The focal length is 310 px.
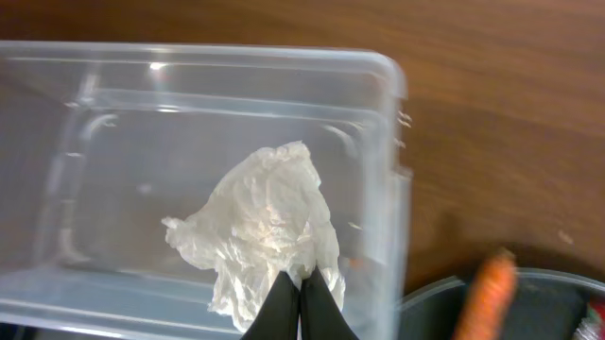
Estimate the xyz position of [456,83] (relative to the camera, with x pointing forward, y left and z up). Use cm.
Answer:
(29.7, -14.9, 8.5)

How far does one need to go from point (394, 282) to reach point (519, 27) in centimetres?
27.7

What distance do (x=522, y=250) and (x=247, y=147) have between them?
0.264m

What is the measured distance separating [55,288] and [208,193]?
15.2 centimetres

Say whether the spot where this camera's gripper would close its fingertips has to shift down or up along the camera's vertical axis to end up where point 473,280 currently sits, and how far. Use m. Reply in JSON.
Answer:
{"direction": "down", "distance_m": 0.054}

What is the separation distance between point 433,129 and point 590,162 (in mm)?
139

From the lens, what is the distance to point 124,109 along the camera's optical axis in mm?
318

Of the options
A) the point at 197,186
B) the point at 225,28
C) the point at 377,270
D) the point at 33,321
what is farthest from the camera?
the point at 225,28

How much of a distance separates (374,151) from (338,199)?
56 millimetres

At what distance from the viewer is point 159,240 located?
29.2 centimetres

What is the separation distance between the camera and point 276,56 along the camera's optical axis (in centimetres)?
21.0

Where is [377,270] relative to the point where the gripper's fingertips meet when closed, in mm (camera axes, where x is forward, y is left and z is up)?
(171, -66, -53)

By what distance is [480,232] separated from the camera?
0.270m

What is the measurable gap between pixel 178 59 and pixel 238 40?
0.108 metres

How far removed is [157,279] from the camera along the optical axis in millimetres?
283

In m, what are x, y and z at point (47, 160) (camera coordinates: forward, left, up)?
(0.292, 0.246, 0.010)

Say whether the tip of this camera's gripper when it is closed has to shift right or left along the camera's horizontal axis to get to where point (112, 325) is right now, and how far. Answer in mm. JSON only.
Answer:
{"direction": "left", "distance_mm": 114}

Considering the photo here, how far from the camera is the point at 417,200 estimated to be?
0.280 metres

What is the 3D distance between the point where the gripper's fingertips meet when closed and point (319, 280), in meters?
0.018

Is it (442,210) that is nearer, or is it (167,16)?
(442,210)

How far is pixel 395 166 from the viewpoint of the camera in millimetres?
287

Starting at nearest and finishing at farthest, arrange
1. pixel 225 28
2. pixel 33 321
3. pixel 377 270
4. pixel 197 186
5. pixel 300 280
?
pixel 300 280 → pixel 33 321 → pixel 377 270 → pixel 197 186 → pixel 225 28

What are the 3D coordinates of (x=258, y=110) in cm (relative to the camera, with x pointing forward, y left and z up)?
(30.4, 4.4, 6.0)

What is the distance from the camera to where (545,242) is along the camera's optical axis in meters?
0.264

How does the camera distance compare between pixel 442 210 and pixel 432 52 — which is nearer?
pixel 442 210

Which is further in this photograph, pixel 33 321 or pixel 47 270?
pixel 47 270

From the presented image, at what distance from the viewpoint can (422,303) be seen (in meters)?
0.258
